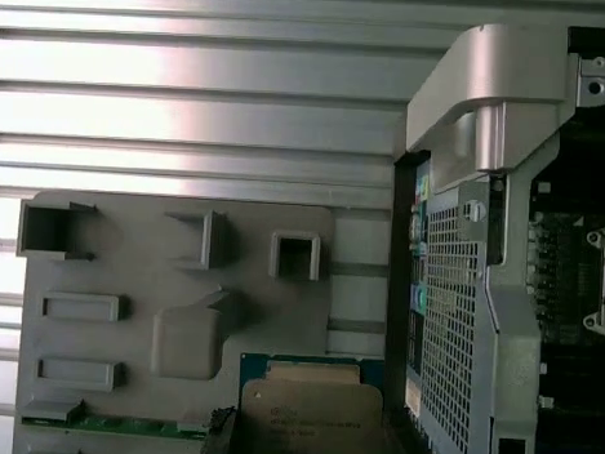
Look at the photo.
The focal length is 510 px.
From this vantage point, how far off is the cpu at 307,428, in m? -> 0.153
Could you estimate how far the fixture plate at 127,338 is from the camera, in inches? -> 14.0
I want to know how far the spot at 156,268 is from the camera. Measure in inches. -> 14.1
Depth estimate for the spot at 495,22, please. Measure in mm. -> 374
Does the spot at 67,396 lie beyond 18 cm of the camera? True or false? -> true
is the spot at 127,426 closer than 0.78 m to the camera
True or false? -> true
